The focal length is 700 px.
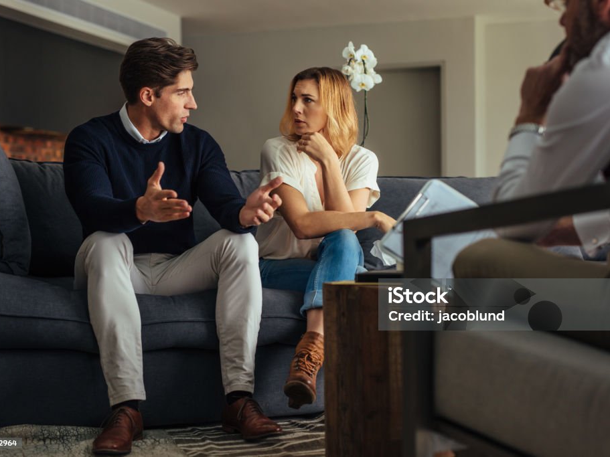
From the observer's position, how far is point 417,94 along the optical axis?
298 inches

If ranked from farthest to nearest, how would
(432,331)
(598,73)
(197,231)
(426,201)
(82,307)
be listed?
(197,231) > (82,307) > (426,201) > (432,331) > (598,73)

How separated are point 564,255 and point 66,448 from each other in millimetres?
1363

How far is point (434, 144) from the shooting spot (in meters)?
7.56

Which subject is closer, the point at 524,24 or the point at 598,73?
the point at 598,73

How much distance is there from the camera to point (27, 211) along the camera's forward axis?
245cm

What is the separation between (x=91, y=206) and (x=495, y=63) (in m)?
6.28

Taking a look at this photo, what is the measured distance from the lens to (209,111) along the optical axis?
7.92 meters

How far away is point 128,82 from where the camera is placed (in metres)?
2.26

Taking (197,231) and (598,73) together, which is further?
(197,231)

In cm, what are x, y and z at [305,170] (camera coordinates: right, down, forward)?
(0, -20, 248)

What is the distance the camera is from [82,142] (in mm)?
2102

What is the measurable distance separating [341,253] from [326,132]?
63 centimetres

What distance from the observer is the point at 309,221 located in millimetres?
2262

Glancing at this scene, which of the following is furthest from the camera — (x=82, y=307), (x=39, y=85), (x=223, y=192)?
(x=39, y=85)

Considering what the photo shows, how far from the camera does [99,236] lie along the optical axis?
1.89m

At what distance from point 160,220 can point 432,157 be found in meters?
6.06

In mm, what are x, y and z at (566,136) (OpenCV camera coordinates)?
(294, -104, 783)

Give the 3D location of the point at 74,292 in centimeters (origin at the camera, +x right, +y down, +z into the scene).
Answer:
(-64, 18, 194)

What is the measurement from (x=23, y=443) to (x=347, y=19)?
634 centimetres

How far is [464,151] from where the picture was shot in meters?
7.23

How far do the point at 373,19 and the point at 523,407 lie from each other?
6991 mm

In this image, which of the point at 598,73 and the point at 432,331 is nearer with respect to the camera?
the point at 598,73
